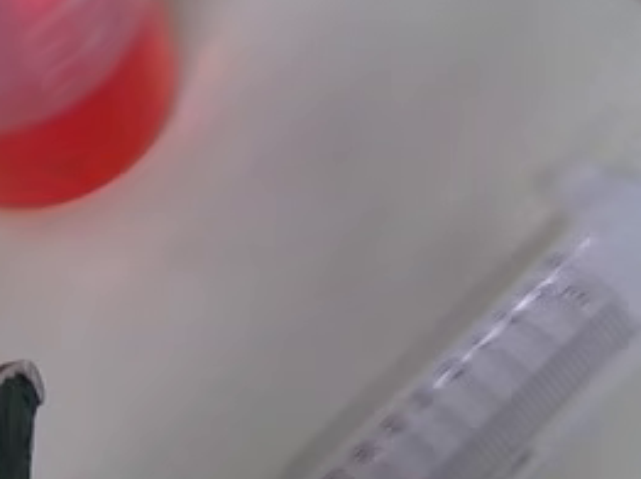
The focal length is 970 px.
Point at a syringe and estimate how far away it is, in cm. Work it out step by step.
Pixel: (475, 421)
Opposite edges: (421, 369), (530, 471)
Apparent span = √((530 - 421)² + (471 - 369)²) = 149 px
Actual span ≈ 3.6 cm
Distance = focal length × actual span / apparent span = 970 × 3.6 / 149 = 23.4 cm
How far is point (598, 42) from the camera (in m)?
0.28
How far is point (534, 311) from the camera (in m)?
0.24
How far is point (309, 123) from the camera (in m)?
0.27
